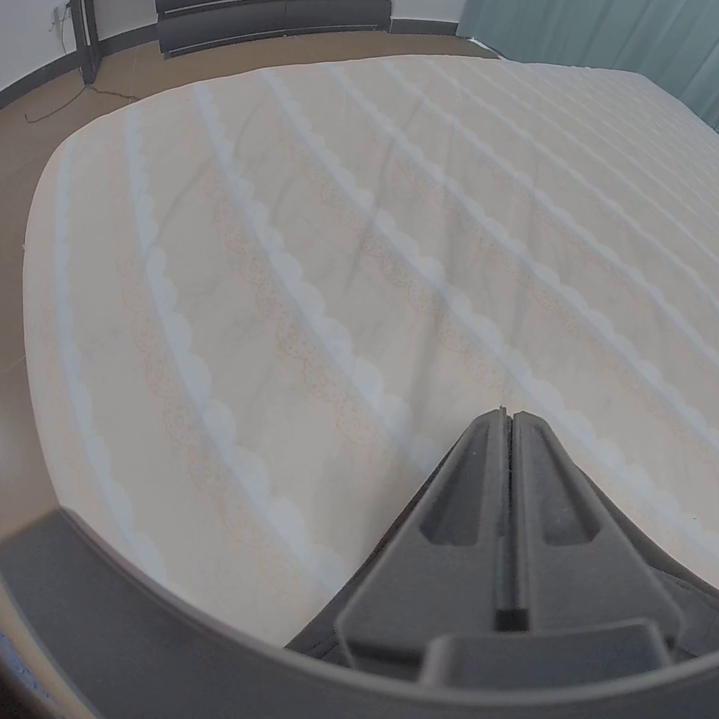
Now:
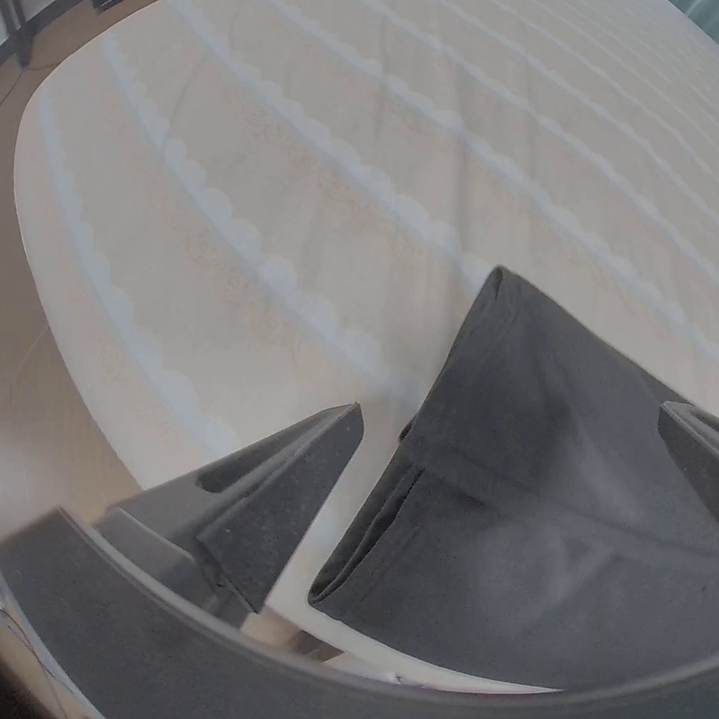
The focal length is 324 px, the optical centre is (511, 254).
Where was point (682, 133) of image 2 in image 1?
[701, 272]
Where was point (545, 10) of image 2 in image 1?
[564, 134]
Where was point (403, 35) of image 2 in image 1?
[406, 163]
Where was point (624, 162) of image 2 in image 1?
[628, 318]
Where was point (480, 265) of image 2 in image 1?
[432, 449]
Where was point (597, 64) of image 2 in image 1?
[613, 196]
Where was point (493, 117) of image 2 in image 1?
[482, 266]
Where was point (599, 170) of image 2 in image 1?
[596, 330]
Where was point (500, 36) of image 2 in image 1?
[510, 167]
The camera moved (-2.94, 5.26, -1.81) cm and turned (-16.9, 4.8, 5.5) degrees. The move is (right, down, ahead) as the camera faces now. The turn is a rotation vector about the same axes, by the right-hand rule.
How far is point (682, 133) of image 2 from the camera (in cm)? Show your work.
In image 1: (701, 272)
Lens distortion: too large to triangulate
Estimated depth ≈ 37.6 cm
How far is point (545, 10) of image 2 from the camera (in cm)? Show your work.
In image 1: (564, 134)
Lens distortion: too large to triangulate
Estimated depth ≈ 39.1 cm
